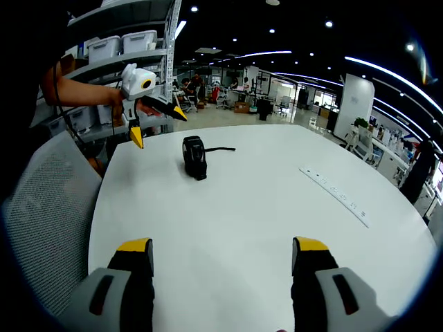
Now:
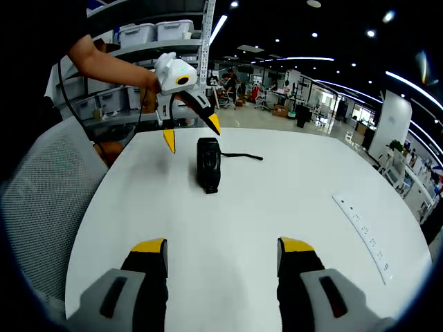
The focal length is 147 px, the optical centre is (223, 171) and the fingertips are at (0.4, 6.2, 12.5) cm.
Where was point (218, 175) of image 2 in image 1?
[205, 164]
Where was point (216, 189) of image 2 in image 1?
[205, 175]
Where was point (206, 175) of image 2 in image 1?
[196, 165]
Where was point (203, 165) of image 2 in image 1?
[192, 158]
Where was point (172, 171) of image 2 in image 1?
[163, 170]
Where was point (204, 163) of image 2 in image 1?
[193, 156]
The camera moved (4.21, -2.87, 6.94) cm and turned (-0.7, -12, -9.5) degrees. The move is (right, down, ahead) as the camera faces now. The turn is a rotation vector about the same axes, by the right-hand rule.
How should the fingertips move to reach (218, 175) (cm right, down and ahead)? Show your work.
Match in image 1: (205, 164)
Lens distortion: small
Corrected for the turn = (205, 164) rotated by (0.7, 12, 9.5) degrees = (237, 162)
Disparity in x = 237 − 218 = 19 px
Pixels from centre = 237 − 223 = 14 px
Depth = (focal length × move right − pixels from centre × move ahead) / disparity = (147 × 4.21 − 14 × 6.94) / 19 = (618.87 − 97.16) / 19 = 521.71 / 19 = 27.5 cm
Right of the camera = (x − centre x) × depth / focal length = (218 − 223) × 27.5 / 147 = -0.9 cm
Down from the camera = (y − centre y) × depth / focal length = (175 − 171) × 27.5 / 147 = 0.7 cm
Offset = (right, down, depth) − fingertips = (-0.9, 0.7, 27.5) − (0.4, 6.2, 12.5) = (-1.3, -5.5, 15.0) cm
Between the fingers? no
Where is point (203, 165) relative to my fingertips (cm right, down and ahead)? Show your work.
Match in image 1: (192, 158)
Lens distortion: too large to triangulate
Estimated depth ≈ 26.9 cm
Right of the camera = (x − centre x) × depth / focal length = (203 − 223) × 26.9 / 147 = -3.7 cm
Down from the camera = (y − centre y) × depth / focal length = (165 − 171) × 26.9 / 147 = -1.1 cm
Offset = (right, down, depth) − fingertips = (-3.7, -1.1, 26.9) − (0.4, 6.2, 12.5) = (-4.1, -7.3, 14.4) cm
Between the fingers? no
